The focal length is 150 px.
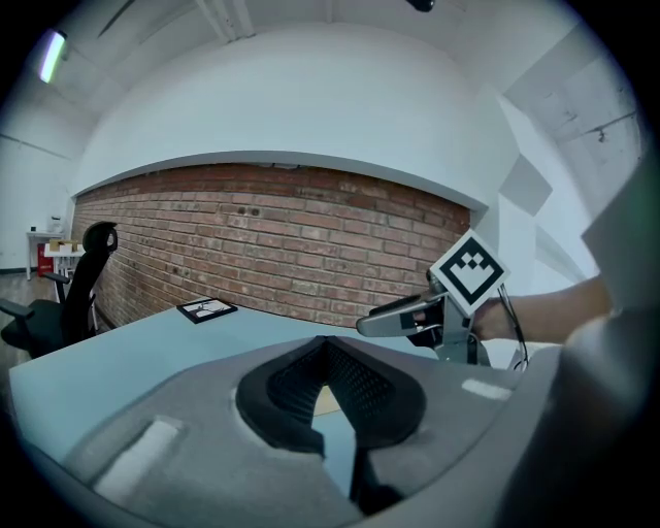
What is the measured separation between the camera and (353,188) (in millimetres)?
642

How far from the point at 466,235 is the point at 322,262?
0.553m

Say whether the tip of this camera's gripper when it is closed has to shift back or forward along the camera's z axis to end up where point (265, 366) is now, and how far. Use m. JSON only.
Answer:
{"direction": "back", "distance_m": 0.044}

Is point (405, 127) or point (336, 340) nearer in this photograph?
point (336, 340)

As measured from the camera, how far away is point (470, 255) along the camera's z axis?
123 millimetres

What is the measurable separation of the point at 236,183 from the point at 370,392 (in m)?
0.863

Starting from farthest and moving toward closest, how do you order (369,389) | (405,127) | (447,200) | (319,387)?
(447,200), (405,127), (319,387), (369,389)

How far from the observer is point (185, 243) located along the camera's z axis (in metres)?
0.649

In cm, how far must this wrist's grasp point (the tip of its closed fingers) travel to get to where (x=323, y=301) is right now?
56.3

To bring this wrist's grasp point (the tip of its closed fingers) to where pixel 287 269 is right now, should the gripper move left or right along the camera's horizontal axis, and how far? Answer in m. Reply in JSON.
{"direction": "left", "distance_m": 0.185}

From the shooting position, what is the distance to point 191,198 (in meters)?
0.640

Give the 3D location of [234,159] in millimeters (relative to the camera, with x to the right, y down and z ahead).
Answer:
(-425, -468, 567)

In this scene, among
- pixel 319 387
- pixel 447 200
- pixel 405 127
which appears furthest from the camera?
pixel 447 200

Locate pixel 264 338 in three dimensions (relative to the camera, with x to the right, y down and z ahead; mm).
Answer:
(-209, 250, 459)

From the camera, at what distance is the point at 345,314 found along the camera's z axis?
0.662m

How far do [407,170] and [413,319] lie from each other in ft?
1.915

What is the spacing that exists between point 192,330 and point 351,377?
55.6 centimetres

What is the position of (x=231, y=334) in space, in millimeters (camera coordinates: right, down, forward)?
(-314, 235, 431)

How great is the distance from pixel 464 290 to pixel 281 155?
2.267ft

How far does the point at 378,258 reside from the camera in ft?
2.150

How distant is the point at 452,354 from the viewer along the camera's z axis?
0.428 ft

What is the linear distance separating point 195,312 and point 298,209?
0.585 metres

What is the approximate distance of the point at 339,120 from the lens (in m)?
0.495

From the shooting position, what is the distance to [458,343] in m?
0.125

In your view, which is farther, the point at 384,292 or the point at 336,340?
the point at 384,292

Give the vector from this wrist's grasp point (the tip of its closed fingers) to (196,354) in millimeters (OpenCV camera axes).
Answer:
(-346, 182, 183)

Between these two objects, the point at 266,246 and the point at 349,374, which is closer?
the point at 349,374
